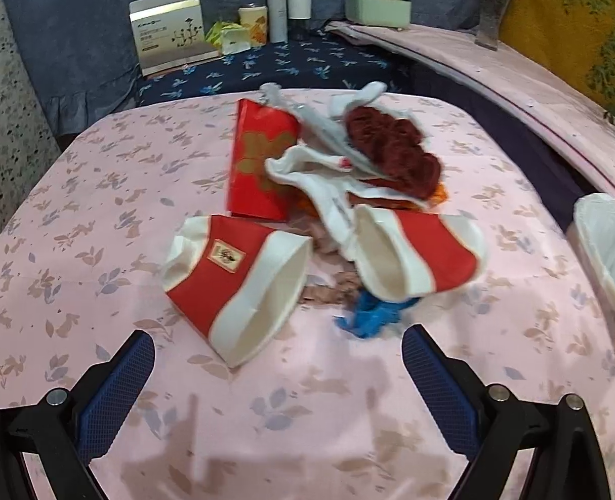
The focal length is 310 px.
What's the difference between how far pixel (276, 125) is and how far pixel (157, 411) is from the camera in millimetres? A rough figure will do.
75 mm
dist pixel (236, 84) to pixel (218, 370) in millimetres? A rough figure will do.
586 mm
How much distance separates the camera from pixel (224, 165) in millimetres? A rough figure will do.
313 mm
Need depth of pixel (236, 84) from the camera. In millimetres, please. A rough figure will do.
575 mm
i need the depth for pixel (81, 302)
In millimetres, please. A rough figure will do.
201 mm
More than 100 mm between the camera and pixel (218, 370)?
yep
